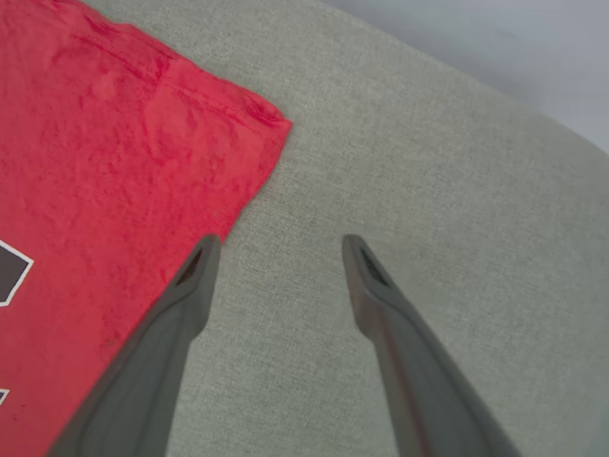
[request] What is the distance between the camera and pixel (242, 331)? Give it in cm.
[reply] 18.8
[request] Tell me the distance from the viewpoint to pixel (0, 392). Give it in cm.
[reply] 16.2
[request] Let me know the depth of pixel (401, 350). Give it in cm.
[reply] 7.1
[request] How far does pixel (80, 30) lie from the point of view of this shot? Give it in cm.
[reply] 16.5
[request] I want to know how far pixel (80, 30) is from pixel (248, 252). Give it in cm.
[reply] 16.7
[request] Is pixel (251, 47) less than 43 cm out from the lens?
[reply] Yes.
